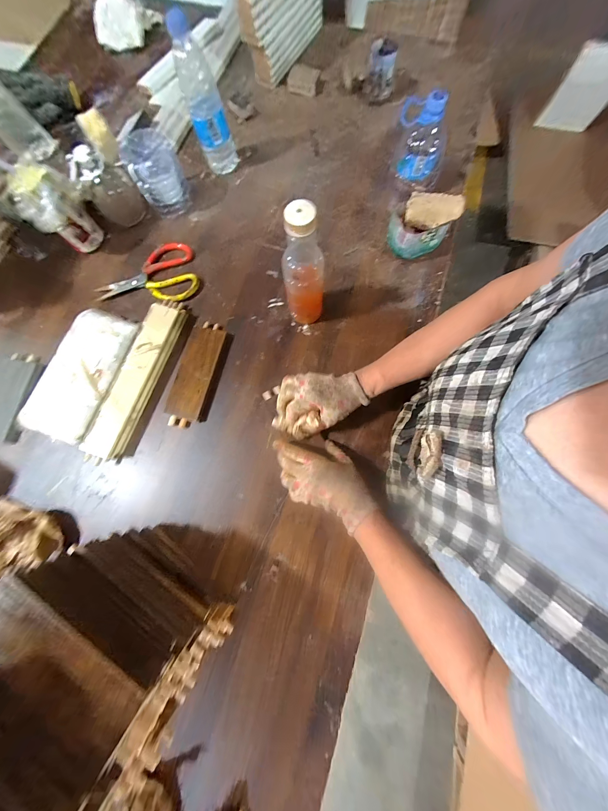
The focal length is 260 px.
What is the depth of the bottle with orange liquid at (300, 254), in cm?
42.2
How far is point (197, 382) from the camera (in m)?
0.479
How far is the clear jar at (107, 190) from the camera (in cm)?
52.9
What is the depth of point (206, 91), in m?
0.491
